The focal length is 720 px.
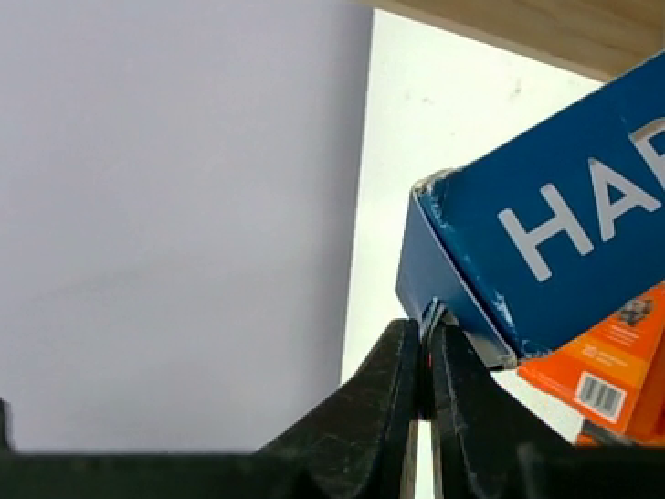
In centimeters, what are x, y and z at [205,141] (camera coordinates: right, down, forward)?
(-13.6, -11.8, 80.8)

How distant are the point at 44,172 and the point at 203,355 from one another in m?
0.244

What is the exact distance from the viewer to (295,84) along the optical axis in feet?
2.799

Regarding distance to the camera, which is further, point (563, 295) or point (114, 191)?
point (114, 191)

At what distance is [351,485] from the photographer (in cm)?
6.6

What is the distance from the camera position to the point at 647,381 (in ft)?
1.184

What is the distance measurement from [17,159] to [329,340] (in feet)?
1.243

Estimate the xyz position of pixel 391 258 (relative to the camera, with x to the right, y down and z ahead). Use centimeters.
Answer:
(6.2, 0.9, 73.9)

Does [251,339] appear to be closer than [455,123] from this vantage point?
No

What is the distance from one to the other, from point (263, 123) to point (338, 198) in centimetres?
12.4

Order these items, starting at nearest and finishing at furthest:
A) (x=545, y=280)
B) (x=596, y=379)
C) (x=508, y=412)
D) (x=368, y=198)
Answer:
(x=508, y=412), (x=545, y=280), (x=596, y=379), (x=368, y=198)

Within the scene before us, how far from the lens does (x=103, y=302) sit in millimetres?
759

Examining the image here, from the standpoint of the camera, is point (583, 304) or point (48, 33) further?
point (48, 33)

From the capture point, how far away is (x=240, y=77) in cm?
82.6

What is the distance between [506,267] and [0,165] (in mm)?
706

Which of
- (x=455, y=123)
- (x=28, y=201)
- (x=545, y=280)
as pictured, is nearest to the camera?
(x=545, y=280)

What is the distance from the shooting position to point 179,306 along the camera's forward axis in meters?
0.790

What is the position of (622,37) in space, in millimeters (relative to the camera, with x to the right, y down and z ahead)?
(178, -131, 421)

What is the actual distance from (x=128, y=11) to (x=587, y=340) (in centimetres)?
60.1

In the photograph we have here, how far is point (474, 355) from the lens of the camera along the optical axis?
0.117 metres

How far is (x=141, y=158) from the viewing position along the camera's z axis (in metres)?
0.779

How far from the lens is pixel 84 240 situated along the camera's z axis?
2.472 ft
